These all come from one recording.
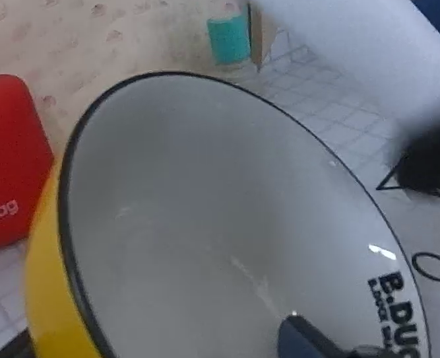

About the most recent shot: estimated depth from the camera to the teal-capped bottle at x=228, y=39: 33.6 centimetres.
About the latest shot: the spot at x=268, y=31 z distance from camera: 39.5 centimetres.
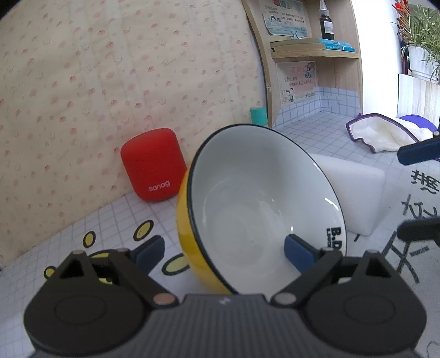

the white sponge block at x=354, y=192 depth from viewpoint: 14.4 centimetres.
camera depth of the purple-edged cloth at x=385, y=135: 26.8 centimetres.
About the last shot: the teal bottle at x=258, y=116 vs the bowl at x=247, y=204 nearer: The bowl.
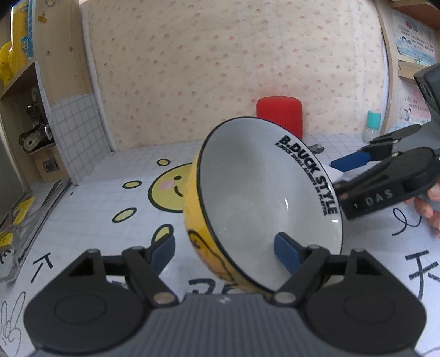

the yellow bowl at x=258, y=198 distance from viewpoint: 14.8 centimetres.
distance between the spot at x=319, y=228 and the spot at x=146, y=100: 37.0 centimetres.
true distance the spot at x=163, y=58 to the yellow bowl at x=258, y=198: 31.6 centimetres.
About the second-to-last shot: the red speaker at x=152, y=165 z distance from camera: 22.8 centimetres.
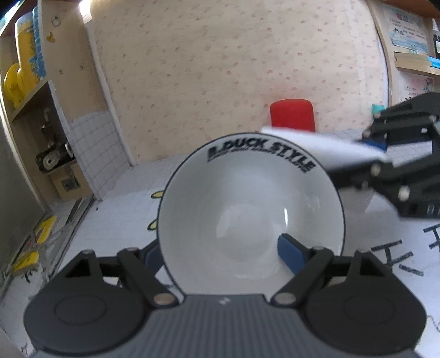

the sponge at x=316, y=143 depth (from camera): 13.0 centimetres.
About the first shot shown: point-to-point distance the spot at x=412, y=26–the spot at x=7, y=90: 20.8 centimetres.
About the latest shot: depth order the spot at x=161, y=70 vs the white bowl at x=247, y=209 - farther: The spot at x=161, y=70.
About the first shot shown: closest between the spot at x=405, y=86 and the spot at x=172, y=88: The spot at x=405, y=86.
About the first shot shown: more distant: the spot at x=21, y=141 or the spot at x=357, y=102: The spot at x=357, y=102.
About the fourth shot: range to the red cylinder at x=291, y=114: 30.3 centimetres.
